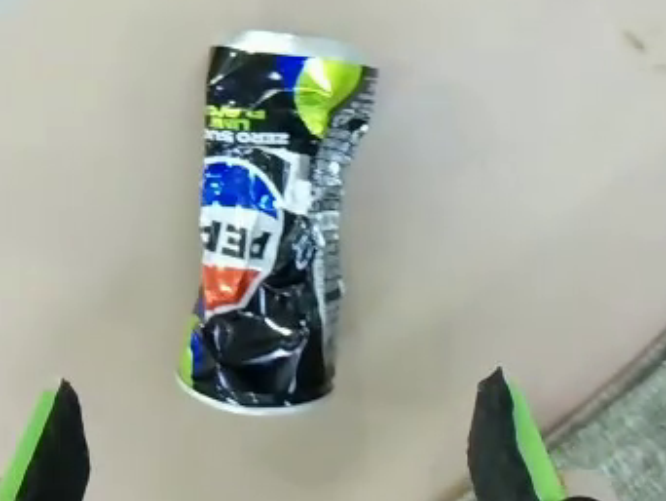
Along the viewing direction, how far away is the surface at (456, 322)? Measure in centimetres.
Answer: approx. 25.0 cm
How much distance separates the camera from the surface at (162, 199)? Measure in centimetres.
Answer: approx. 24.2 cm
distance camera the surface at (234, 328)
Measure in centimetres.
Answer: approx. 19.9 cm
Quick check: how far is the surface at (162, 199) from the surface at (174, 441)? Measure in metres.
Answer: approx. 0.093 m
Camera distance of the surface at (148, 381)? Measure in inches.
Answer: approx. 10.0 in
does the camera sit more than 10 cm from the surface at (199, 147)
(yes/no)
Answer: yes
